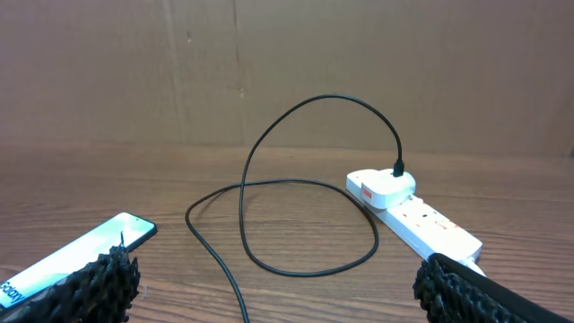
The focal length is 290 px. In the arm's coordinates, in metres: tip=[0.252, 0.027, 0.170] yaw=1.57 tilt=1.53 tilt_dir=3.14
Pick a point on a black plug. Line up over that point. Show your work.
Black plug: pixel (399, 170)
Spot straight below the gripper: below the image
Error right in the image ≈ 0.152 m
Error up in the image ≈ 0.276 m
Image right, in the arm's axes = (cos(yaw), sin(yaw)) = (cos(1.57), sin(1.57)) = (0.001, 1.000)
Image up, in the arm's axes = (-sin(yaw), cos(yaw)) = (-1.000, 0.001)
Move = error right × image right + error up × image up = 0.152 × (0.001, 1.000) + 0.276 × (-1.000, 0.001) = (-0.276, 0.152) m
Goal = tip + move = (0.252, 0.027) + (-0.276, 0.152) = (-0.024, 0.179) m
Distance to move = √((-0.276)² + 0.152²) = 0.315 m
Lined up already (within 0.02 m)? 0.315 ≥ 0.02, so no
